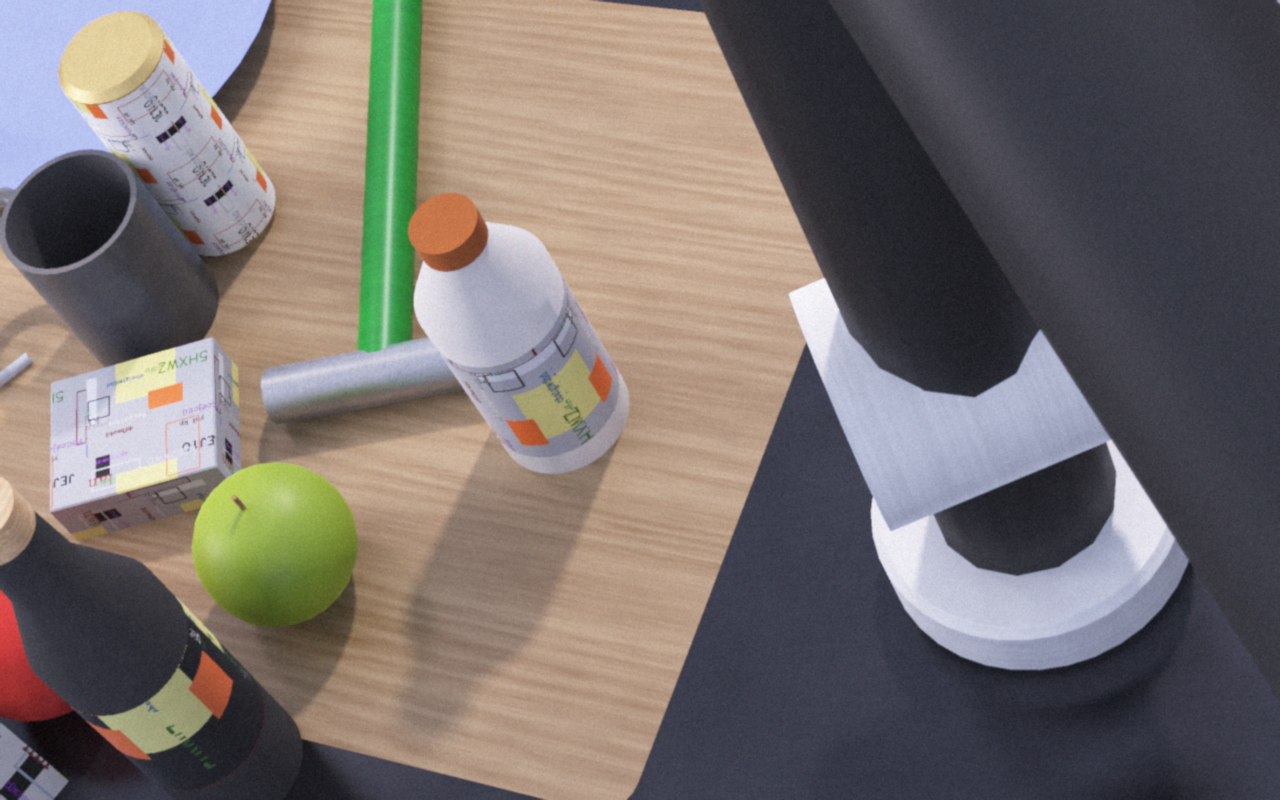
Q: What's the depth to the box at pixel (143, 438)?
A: 1.28 m
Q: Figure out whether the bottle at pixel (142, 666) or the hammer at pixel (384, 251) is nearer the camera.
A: the bottle
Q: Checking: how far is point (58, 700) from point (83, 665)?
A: 0.15 m
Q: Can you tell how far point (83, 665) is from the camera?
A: 1.07 m
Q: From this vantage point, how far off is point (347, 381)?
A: 1.26 m
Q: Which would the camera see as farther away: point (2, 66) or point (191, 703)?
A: point (2, 66)
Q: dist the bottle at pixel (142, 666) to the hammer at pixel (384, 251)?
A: 0.29 m
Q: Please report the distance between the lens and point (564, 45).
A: 1.36 m
